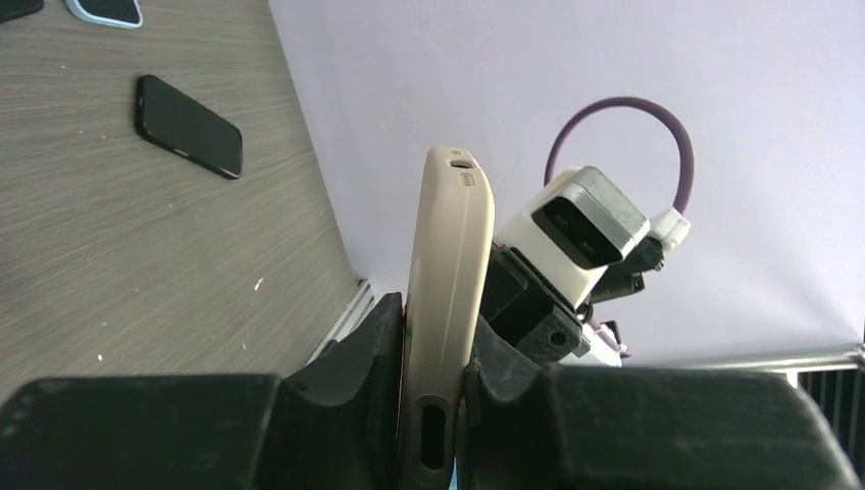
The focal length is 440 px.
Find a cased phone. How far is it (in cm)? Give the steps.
Pixel: (455, 208)
Edge pixels: (406, 315), (475, 324)
Size in pixels = √((475 - 406)² + (324 - 315)²) = 70 px
Physical size ≈ 1.5 cm
Depth = focal length · physical size / size in pixels = 440 · 1.5 / 70 = 9.4 cm
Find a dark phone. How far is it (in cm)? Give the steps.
Pixel: (179, 125)
Edge pixels: (137, 99), (241, 163)
Size in pixels = √((241 - 137)² + (163 - 99)²) = 122 px
Physical size ≈ 14.7 cm
Depth = focal length · physical size / size in pixels = 440 · 14.7 / 122 = 53.0 cm
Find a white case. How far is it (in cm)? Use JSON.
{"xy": [121, 25], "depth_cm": 45.1}
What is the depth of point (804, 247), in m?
0.783
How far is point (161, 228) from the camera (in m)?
0.469
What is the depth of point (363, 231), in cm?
91.0
